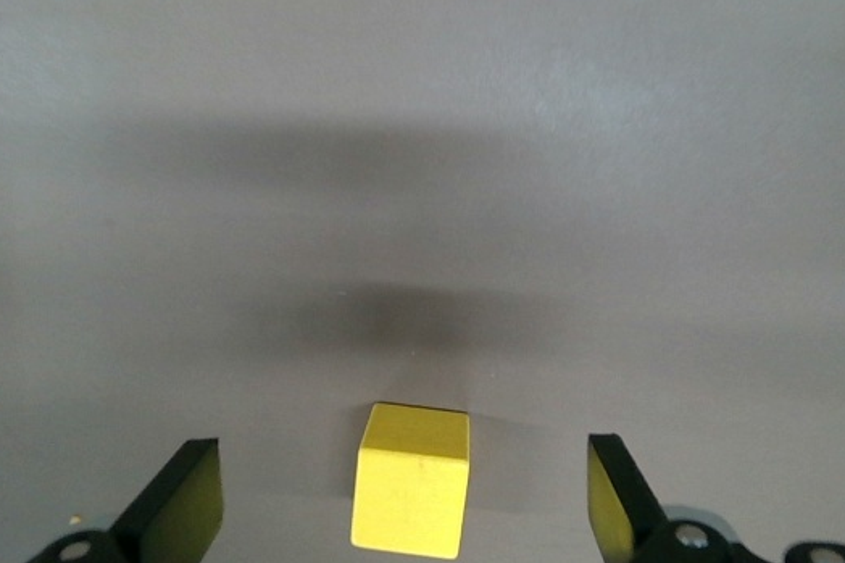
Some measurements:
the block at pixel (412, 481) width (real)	0.050 m
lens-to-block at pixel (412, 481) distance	0.277 m
